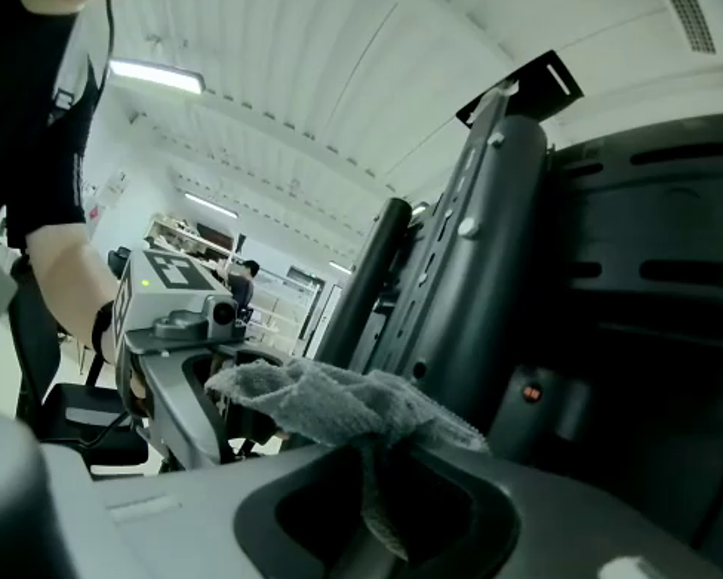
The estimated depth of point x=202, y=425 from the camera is 8 centimetres.
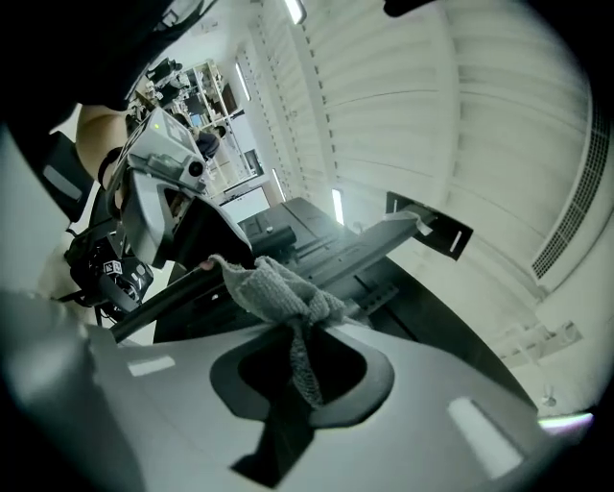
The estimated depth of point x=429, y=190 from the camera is 109 centimetres.
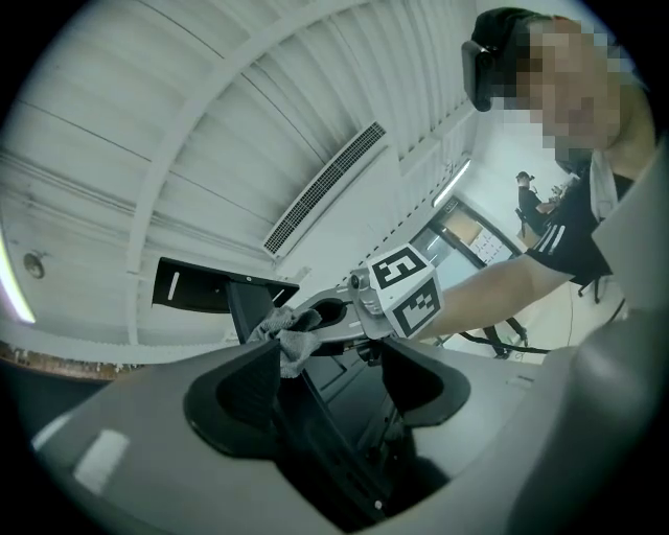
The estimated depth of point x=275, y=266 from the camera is 154 centimetres.
